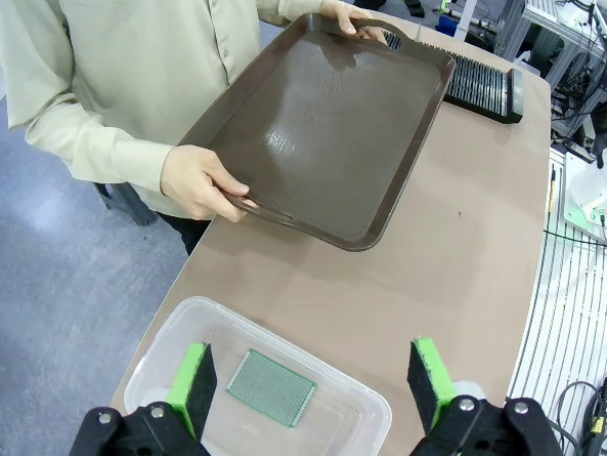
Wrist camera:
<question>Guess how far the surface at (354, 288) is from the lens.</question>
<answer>The distance between the lens and the surface at (354, 288) is 60 cm.</answer>
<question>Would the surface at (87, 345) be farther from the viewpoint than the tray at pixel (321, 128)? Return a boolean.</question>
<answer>True</answer>
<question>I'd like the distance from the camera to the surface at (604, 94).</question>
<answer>From the viewpoint of this photo, the surface at (604, 94) is 163 cm away.</answer>
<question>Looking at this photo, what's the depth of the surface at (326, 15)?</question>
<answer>The surface at (326, 15) lies at roughly 58 cm from the camera.</answer>
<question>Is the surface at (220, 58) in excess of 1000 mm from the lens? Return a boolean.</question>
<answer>False</answer>
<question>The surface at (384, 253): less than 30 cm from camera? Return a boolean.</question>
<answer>False</answer>
